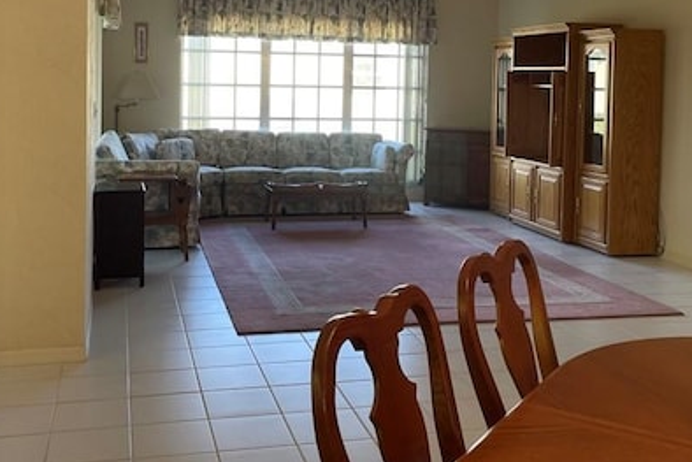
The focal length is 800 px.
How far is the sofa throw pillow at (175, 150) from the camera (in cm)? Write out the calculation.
Endpoints: (155, 150), (195, 148)
Actual size: about 38.0 cm
Apparent size = sqrt((195 - 155)^2 + (150 - 148)^2) = 40 px
Distance = focal length * actual size / apparent size = 800 * 38.0 / 40 = 760.0 cm
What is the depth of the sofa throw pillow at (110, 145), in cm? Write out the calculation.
Endpoints: (95, 154), (127, 154)
Actual size: about 24.8 cm
Apparent size = 127 - 95 = 32 px
Distance = focal length * actual size / apparent size = 800 * 24.8 / 32 = 620.0 cm
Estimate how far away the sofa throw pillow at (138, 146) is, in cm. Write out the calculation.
Endpoints: (121, 141), (160, 141)
Actual size: about 35.1 cm
Apparent size = 160 - 121 = 39 px
Distance = focal length * actual size / apparent size = 800 * 35.1 / 39 = 720.0 cm
